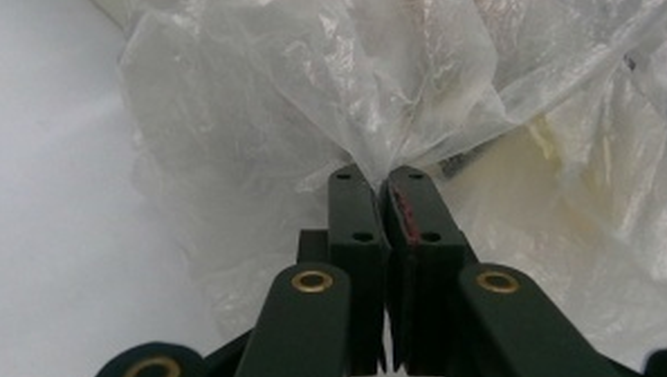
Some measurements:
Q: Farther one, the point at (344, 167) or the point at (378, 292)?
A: the point at (344, 167)
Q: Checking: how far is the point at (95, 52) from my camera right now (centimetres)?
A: 24.0 cm
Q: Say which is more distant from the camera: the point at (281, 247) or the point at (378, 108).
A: the point at (281, 247)
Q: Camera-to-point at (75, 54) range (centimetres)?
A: 23.8 cm
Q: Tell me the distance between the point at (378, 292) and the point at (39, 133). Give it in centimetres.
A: 18.5 cm
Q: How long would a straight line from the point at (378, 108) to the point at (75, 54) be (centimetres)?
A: 19.2 cm
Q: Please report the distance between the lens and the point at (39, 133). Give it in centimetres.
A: 20.4 cm
